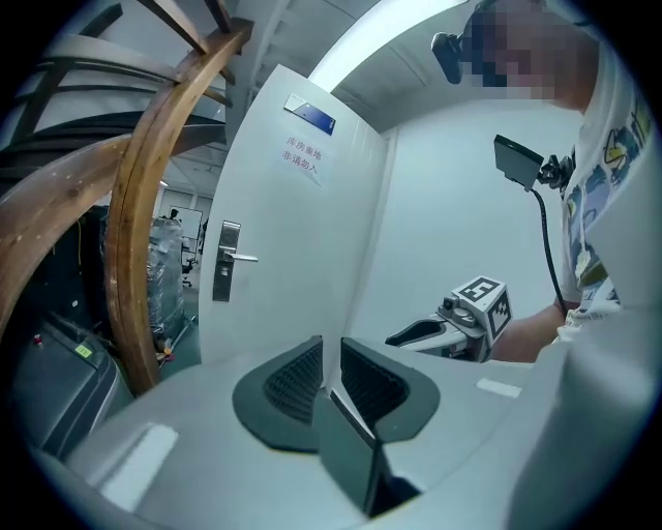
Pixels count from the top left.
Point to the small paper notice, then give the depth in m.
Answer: (301, 159), 0.648 meters
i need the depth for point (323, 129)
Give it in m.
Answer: Close to 0.665 meters.
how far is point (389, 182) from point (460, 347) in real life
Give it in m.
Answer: About 1.006 meters apart.
